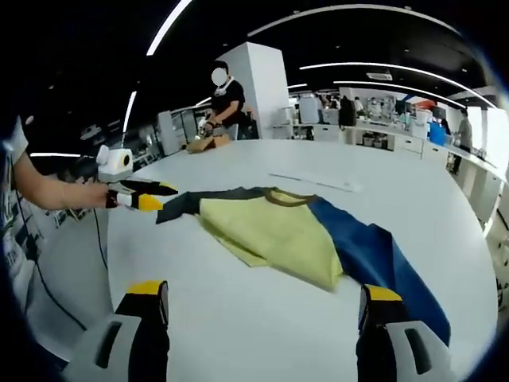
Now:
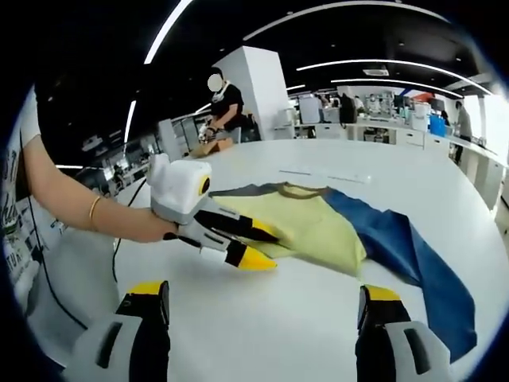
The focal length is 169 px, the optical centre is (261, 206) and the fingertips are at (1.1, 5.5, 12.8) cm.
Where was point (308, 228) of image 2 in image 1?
[290, 238]
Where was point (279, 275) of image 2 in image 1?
[257, 284]
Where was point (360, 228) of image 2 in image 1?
[340, 242]
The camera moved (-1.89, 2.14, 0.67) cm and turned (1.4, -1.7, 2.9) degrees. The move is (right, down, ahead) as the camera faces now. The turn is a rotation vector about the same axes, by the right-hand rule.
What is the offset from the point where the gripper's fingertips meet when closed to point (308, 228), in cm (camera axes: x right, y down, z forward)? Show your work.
In image 1: (290, 238)
Lens distortion: small
Without the rotation = (290, 238) rotated by (-1.4, 1.7, -2.9) degrees = (297, 241)
Disparity in y = 241 - 228 = 13 px
Pixels from centre = 241 - 206 = 35 px
Depth = (focal length * move down - pixels from centre * move ahead) / disparity = (169 * 2.14 - 35 * 0.67) / 13 = (361.66 - 23.45) / 13 = 338.21 / 13 = 26.0 cm
Right of the camera ≈ 7.6 cm
Down from the camera ≈ 3.5 cm
Offset = (right, down, depth) - fingertips = (7.6, 3.5, 26.0) - (1.1, 5.5, 12.8) = (6.5, -2.0, 13.2) cm
Between the fingers? no
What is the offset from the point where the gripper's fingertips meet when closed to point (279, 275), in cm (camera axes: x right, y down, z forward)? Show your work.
In image 1: (257, 284)
Lens distortion: too large to triangulate
Estimated depth ≈ 20.4 cm
Right of the camera ≈ 2.4 cm
Down from the camera ≈ 8.9 cm
Offset = (right, down, depth) - fingertips = (2.4, 8.9, 20.4) - (1.1, 5.5, 12.8) = (1.3, 3.4, 7.6) cm
Between the fingers? no
